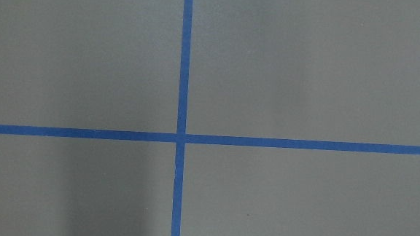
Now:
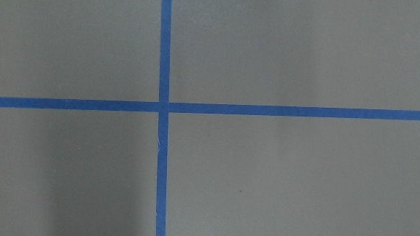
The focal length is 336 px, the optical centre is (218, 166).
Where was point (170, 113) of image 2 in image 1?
[186, 144]
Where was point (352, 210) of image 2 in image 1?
[349, 234]
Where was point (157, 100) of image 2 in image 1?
[175, 131]
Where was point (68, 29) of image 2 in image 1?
[99, 68]
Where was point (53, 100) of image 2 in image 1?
[82, 131]
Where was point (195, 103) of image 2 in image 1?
[208, 135]
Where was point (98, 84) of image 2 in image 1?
[123, 117]
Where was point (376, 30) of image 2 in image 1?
[370, 73]
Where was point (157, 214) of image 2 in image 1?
[172, 235]
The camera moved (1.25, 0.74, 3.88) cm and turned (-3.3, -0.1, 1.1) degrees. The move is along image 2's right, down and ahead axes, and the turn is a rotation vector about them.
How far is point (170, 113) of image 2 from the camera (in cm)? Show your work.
Same point in image 1: (186, 144)
Lens distortion: small
Without the rotation = (186, 144) rotated by (3.3, 0.1, -1.1) degrees = (186, 125)
Disparity in x = 186 − 170 = 16 px
Pixels from centre = 186 − 218 = -32 px
Depth = (focal length × move right − pixels from centre × move ahead) / disparity = (336 × 1.25 − (-32) × 3.88) / 16 = (420 − (-124.16)) / 16 = 544.16 / 16 = 34.0 cm
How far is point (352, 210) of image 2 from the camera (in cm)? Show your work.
Same point in image 1: (349, 234)
Lens distortion: small
Without the rotation = (349, 234) rotated by (3.3, 0.1, -1.1) degrees = (349, 212)
Disparity in x = 349 − 352 = -3 px, too small to triangulate
Depth by eye ≈ 36.2 cm
